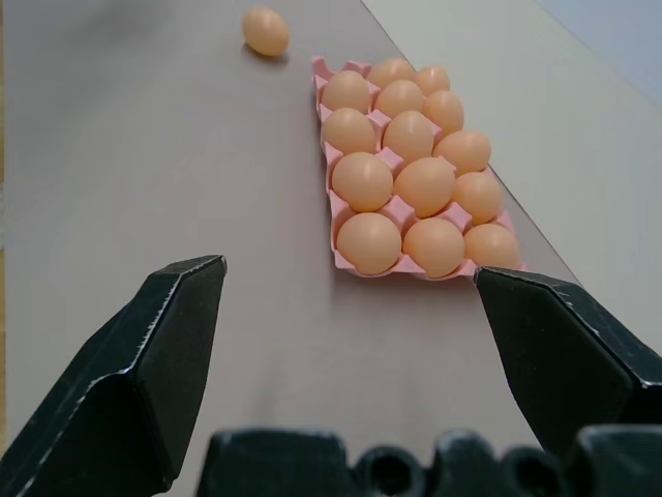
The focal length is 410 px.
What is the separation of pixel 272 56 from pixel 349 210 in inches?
9.05

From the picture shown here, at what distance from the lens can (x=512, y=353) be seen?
8.6 cm

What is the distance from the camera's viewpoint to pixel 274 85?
0.38 meters

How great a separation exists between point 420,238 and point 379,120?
0.400 feet

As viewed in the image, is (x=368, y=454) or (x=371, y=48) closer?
(x=368, y=454)

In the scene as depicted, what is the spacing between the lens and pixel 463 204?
292 mm

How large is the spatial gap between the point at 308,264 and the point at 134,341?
20.9 cm

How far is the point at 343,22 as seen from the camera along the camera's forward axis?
499mm

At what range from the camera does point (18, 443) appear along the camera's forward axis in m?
0.05

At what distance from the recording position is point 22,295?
20.6cm

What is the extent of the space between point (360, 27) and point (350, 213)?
341 mm

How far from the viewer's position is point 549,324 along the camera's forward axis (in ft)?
0.24

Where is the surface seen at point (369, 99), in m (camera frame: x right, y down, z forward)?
(0.037, -0.126, 0.348)

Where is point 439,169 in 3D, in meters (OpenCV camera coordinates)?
(0.079, -0.055, 0.286)

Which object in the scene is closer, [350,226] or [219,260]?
[219,260]

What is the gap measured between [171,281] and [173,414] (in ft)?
0.07

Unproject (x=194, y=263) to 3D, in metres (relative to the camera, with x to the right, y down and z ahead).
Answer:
(-0.028, 0.003, 0.088)

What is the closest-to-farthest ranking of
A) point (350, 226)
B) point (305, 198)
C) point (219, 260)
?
point (219, 260) → point (350, 226) → point (305, 198)

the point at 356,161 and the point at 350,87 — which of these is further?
the point at 350,87

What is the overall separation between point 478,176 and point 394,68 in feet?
0.45

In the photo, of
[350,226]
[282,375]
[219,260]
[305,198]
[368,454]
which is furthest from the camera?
[305,198]

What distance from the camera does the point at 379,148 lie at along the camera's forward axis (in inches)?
12.66

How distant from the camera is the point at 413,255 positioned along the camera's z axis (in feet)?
0.84
